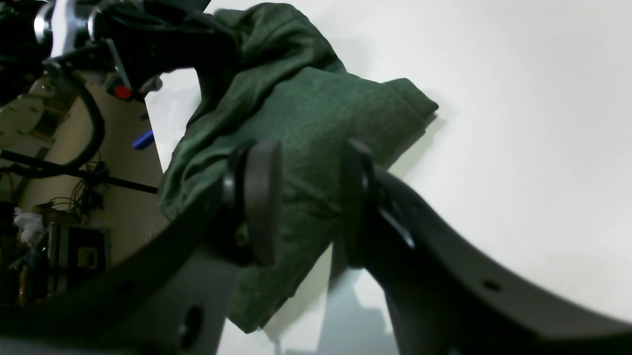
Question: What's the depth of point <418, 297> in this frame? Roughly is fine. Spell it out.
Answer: Sixty-eight millimetres.

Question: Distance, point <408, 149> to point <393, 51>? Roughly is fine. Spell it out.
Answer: Seventy-nine millimetres.

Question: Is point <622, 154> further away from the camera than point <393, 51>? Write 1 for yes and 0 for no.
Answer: 0

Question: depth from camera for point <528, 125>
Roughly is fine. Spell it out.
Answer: One hundred sixty millimetres.

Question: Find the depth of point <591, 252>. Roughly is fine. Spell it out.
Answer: One hundred thirty-two millimetres.

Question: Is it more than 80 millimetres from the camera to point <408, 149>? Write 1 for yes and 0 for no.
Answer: 1

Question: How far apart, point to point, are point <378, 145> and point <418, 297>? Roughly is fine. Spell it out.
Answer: One hundred twenty millimetres.

